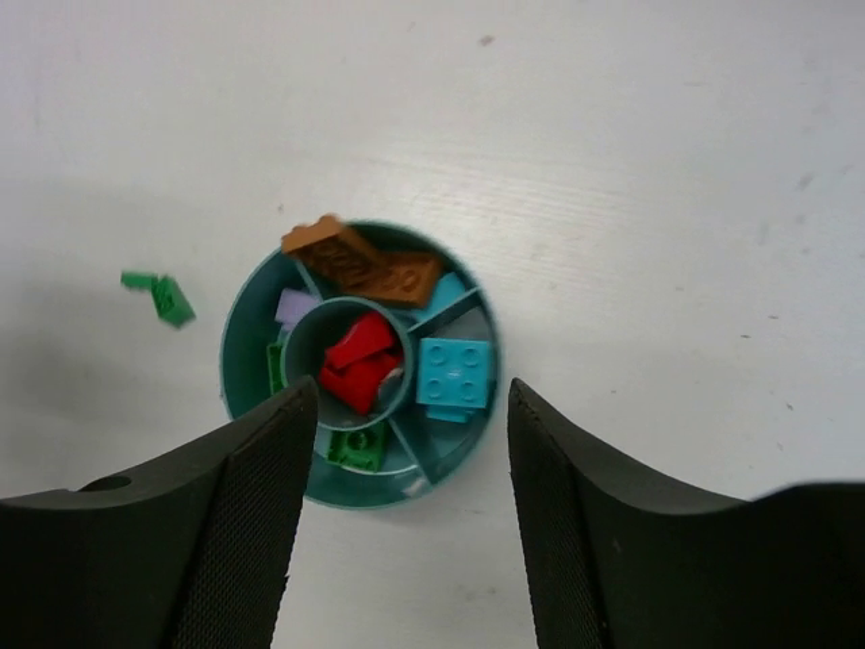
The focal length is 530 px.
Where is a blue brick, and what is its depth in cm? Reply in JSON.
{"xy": [454, 365], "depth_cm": 25.2}
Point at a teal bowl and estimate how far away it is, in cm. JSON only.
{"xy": [427, 449], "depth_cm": 28.7}
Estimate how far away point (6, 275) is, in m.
0.40
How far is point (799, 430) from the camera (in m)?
0.34
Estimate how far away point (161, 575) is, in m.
0.07
